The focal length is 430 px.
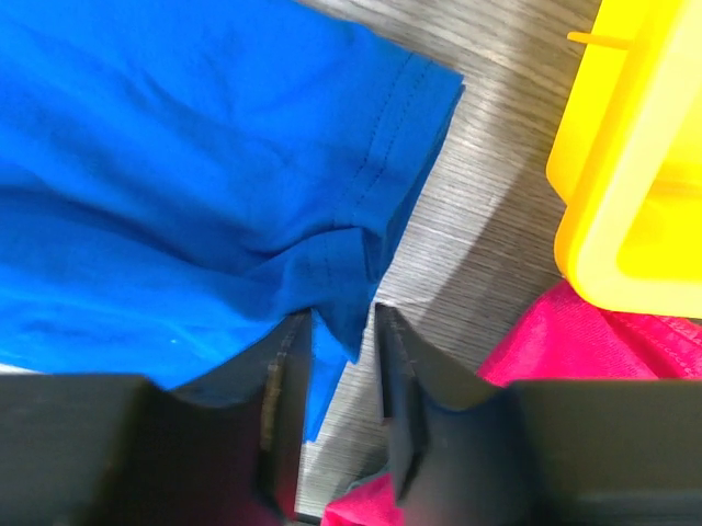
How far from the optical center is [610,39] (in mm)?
106

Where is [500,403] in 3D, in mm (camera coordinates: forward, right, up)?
(40, 14, -13)

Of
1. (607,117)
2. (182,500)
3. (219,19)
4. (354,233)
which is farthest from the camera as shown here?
(354,233)

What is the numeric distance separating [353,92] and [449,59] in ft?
0.110

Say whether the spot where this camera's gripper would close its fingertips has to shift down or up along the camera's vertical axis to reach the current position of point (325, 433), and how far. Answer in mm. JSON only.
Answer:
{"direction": "down", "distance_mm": 78}

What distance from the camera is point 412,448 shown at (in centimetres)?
7.5

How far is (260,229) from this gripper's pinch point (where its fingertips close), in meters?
0.048

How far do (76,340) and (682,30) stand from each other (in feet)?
0.779

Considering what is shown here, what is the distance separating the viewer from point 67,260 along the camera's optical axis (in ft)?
0.537

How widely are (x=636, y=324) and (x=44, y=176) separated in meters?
0.211

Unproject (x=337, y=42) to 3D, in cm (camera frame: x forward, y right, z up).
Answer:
(13.3, -0.5, 6.9)

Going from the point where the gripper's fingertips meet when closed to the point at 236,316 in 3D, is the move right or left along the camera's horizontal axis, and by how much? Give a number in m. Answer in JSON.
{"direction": "left", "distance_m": 0.043}

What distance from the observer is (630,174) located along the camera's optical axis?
0.096m

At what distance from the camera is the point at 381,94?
0.466 feet

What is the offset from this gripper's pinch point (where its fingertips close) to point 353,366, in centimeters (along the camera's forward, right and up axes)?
(6.4, 0.3, -3.4)

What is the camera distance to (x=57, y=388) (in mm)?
34

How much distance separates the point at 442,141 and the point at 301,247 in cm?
6.4

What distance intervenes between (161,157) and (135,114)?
0.052ft

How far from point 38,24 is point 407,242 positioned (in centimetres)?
14.3

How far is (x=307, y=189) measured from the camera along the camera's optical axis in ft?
0.523

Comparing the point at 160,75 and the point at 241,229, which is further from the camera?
the point at 241,229

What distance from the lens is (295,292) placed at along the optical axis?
6.16 inches

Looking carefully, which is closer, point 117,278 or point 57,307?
point 117,278

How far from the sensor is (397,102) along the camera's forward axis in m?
0.142

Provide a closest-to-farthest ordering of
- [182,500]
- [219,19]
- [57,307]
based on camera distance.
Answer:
[182,500] < [219,19] < [57,307]

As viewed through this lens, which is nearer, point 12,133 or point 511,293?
point 12,133

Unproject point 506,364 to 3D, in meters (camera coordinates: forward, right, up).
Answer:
(0.149, 0.054, -0.036)
